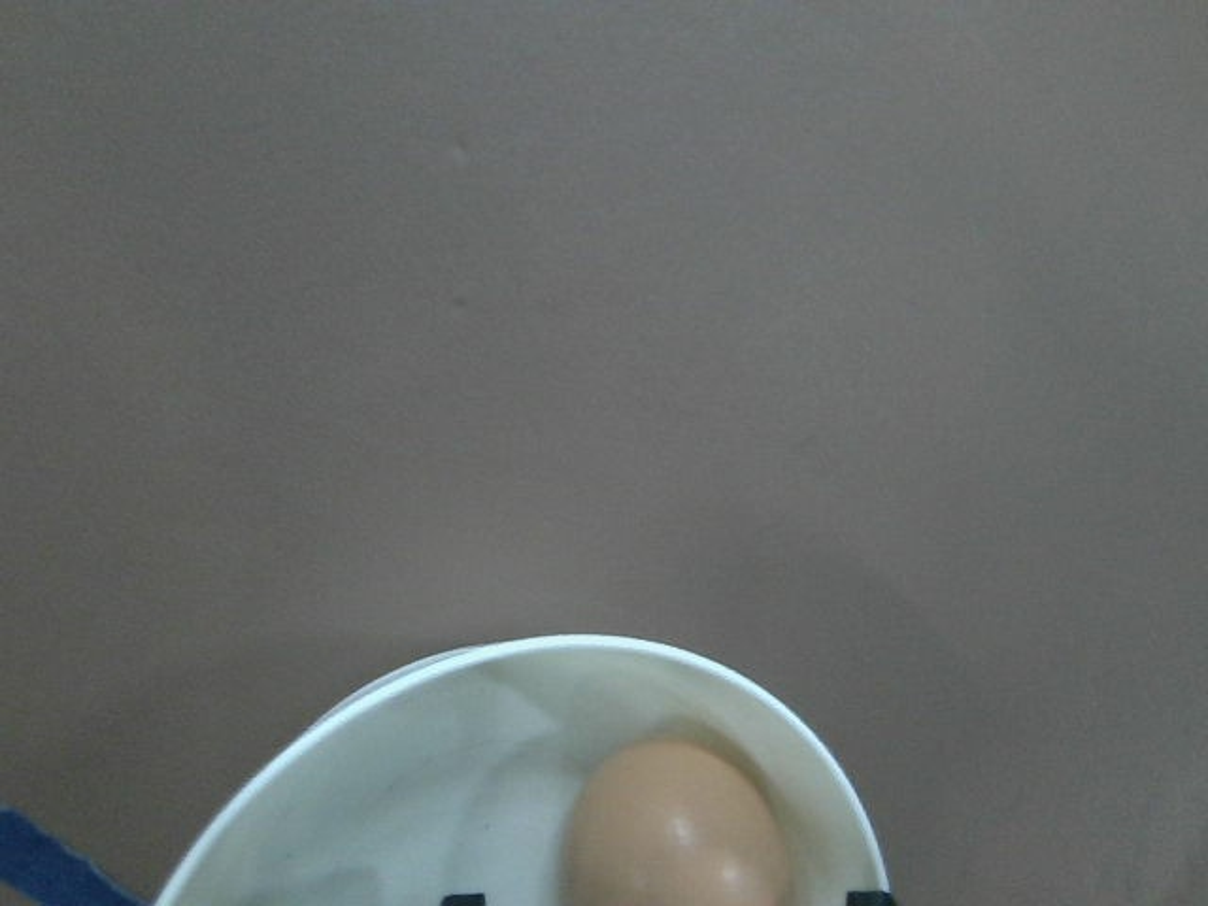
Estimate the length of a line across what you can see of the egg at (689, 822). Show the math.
Real size ≈ 3.8 cm
Endpoints: (569, 822), (776, 822)
Apparent size = 776 - 569 = 207 px
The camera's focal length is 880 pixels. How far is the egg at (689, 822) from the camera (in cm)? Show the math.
Distance from the camera = focal length * real size / apparent size = 880 * 3.8 / 207 = 16.2 cm
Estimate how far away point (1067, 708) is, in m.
0.224
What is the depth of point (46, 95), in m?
0.147
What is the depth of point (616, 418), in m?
0.182
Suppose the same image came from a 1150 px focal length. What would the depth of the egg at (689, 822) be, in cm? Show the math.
Distance from the camera = focal length * real size / apparent size = 1150 * 3.8 / 207 = 21.1 cm
